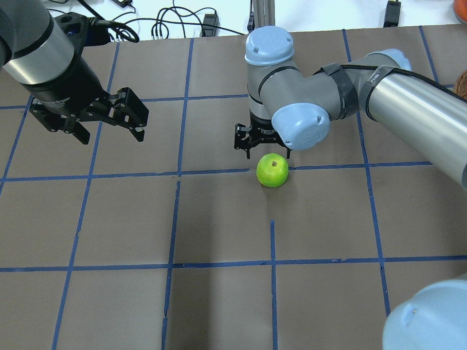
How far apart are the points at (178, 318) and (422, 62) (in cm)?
95.1
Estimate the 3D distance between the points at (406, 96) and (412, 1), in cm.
100.8
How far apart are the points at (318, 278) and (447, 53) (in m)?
0.77
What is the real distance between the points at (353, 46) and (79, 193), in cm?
88.8
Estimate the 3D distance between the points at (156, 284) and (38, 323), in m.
0.27
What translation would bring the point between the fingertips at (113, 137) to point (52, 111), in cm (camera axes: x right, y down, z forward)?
-6.1, -3.0, -6.1
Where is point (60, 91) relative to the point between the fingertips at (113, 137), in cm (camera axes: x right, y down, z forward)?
0.5, -3.6, -15.3
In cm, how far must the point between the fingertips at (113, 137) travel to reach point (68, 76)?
16.2
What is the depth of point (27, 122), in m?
0.99
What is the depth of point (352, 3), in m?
1.23
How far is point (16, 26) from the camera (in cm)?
31.9
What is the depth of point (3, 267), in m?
0.81
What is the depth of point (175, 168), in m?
0.90
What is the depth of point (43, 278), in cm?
79.8
